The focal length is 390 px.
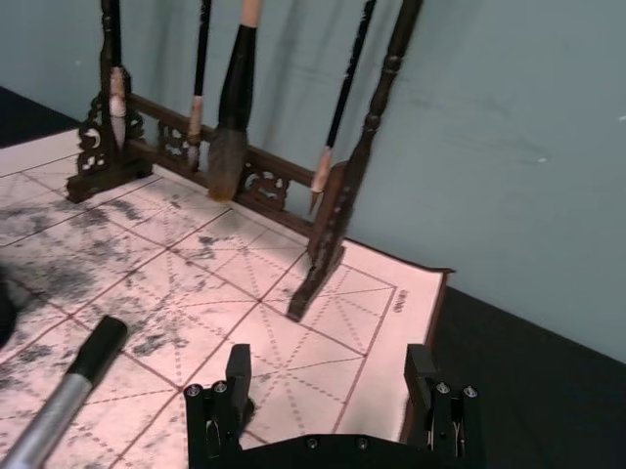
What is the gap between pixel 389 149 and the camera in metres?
0.380

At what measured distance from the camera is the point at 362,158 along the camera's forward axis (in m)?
0.279

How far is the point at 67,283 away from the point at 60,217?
0.091 meters

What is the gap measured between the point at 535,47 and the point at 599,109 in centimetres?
7.1

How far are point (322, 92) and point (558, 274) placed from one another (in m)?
0.291

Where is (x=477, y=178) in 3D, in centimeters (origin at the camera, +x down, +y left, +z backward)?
(-5.3, -15.7, -36.1)

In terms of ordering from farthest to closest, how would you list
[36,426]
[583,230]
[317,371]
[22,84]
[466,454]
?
[22,84] → [583,230] → [317,371] → [36,426] → [466,454]

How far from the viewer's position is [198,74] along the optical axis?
0.295 metres

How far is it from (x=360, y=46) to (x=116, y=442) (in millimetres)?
272

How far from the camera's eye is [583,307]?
14.69 inches

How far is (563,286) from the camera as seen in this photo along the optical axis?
0.372m

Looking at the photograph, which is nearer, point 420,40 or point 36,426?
point 36,426

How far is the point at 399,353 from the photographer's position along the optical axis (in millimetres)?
308

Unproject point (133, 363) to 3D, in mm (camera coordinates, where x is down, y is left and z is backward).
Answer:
(85, 116, -251)

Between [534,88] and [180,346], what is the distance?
34.4 cm

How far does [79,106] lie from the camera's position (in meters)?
0.507

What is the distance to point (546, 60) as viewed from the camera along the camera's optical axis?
0.998 ft

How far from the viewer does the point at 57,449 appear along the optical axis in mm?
203

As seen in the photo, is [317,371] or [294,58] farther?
[294,58]

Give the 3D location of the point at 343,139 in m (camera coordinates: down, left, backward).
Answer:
(-0.098, -0.033, -0.395)

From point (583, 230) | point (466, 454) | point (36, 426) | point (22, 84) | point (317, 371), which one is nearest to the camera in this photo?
point (466, 454)

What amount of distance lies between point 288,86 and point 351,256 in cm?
18.7

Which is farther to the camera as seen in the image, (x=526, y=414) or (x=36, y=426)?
(x=526, y=414)
